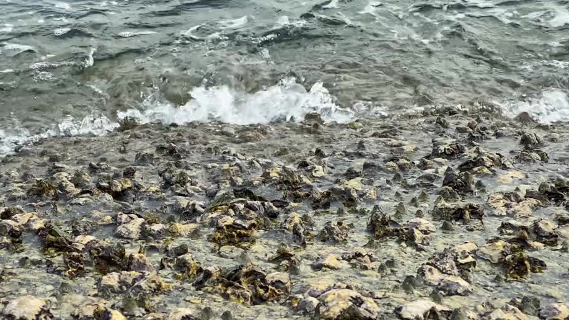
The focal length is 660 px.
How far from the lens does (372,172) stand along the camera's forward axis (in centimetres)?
932

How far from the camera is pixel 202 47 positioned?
1530 centimetres

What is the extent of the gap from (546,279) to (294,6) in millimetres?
13383

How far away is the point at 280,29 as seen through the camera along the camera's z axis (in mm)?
16416

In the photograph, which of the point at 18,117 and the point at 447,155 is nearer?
the point at 447,155

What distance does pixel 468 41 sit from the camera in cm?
1629

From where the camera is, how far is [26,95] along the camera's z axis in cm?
1286

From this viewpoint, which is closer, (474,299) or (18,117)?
(474,299)

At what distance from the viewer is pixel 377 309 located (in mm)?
5459

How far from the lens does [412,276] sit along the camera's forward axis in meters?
6.09

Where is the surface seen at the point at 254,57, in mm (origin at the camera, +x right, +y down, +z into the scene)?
(-681, -2311, 14953)

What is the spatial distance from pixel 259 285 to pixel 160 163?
14.3 feet

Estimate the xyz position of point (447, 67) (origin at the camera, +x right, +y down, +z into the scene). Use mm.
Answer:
(3570, -2026, 14897)

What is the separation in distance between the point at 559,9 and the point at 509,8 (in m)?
1.24

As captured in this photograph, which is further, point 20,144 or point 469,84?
point 469,84

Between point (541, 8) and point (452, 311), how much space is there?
1505cm

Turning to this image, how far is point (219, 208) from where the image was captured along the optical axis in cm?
760

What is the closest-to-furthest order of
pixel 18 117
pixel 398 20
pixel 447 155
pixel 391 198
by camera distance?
1. pixel 391 198
2. pixel 447 155
3. pixel 18 117
4. pixel 398 20

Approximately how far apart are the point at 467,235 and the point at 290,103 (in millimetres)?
6505

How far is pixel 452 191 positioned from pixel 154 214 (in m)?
3.64

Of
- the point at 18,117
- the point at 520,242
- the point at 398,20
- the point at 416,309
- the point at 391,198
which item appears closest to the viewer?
the point at 416,309

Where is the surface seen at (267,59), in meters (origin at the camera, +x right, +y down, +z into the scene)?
(-0.39, -2.26, 14.94)

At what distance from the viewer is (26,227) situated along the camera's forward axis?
23.4 feet
